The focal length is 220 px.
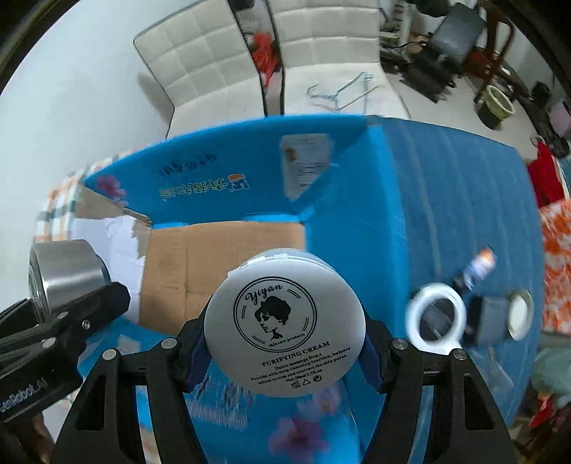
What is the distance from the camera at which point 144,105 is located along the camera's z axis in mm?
725

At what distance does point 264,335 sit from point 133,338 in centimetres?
26.0

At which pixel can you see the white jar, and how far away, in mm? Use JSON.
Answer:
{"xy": [284, 332], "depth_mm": 82}

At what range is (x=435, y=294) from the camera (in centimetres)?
18.8

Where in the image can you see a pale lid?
(520, 316)

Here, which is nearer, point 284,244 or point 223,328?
point 223,328

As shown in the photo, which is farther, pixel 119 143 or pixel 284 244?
pixel 119 143

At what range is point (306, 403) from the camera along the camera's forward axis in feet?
0.489

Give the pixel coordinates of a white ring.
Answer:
[437, 318]

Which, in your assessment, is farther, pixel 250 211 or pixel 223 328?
pixel 250 211

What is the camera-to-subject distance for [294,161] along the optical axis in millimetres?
184

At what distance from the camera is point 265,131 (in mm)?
161

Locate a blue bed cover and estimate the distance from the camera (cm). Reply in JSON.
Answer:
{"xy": [446, 200], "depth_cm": 22.1}

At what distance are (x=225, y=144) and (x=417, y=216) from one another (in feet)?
0.730

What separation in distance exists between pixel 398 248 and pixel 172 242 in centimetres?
28.5

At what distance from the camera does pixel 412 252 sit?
22.0 cm

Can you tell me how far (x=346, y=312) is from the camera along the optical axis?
0.270ft

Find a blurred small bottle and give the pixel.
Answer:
[478, 268]

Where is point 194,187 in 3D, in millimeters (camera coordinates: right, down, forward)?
(-99, -60, 224)

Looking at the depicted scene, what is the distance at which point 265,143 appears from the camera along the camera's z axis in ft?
0.562

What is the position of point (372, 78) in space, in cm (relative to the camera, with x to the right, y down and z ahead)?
(34.1, -63.7, 62.6)

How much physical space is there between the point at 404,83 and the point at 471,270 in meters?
1.572
